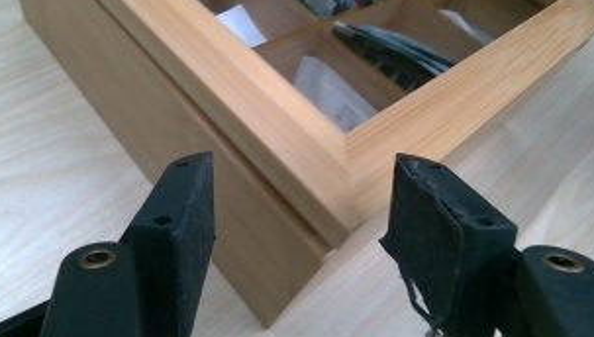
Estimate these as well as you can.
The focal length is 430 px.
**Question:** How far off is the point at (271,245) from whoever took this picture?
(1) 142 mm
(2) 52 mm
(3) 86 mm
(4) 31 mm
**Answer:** 1

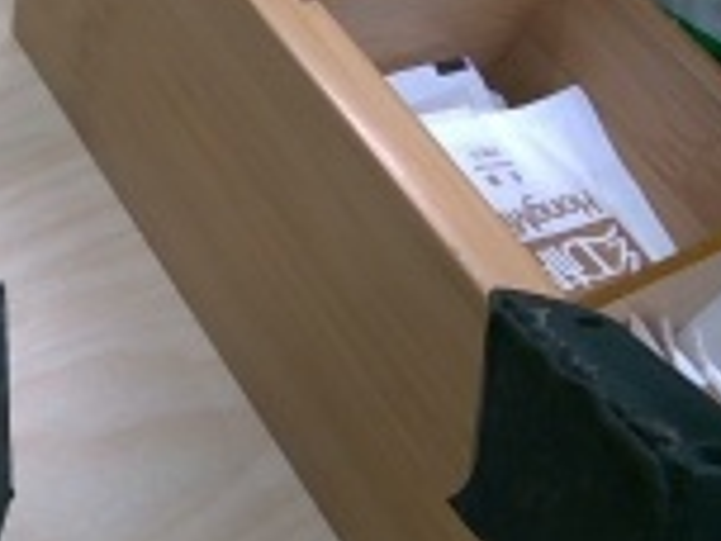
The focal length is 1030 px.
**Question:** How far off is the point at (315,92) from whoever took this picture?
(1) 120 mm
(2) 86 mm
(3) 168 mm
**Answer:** 3

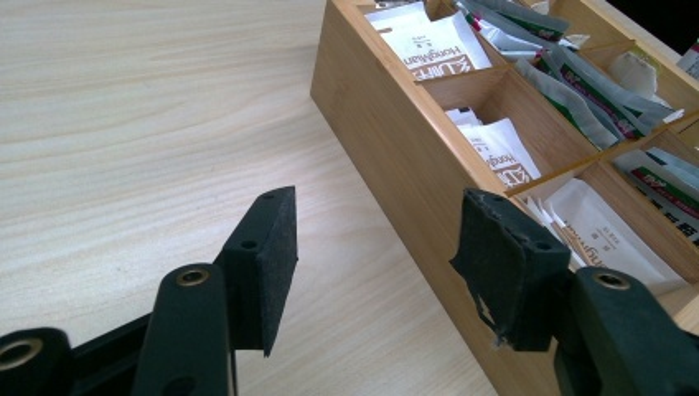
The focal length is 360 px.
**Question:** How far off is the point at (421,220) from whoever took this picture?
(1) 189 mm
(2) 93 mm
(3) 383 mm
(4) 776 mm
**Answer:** 1

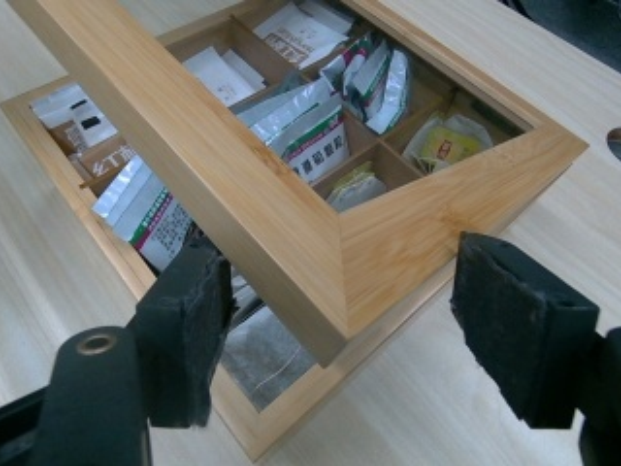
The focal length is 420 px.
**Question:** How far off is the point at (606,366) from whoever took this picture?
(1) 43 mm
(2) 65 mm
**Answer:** 2

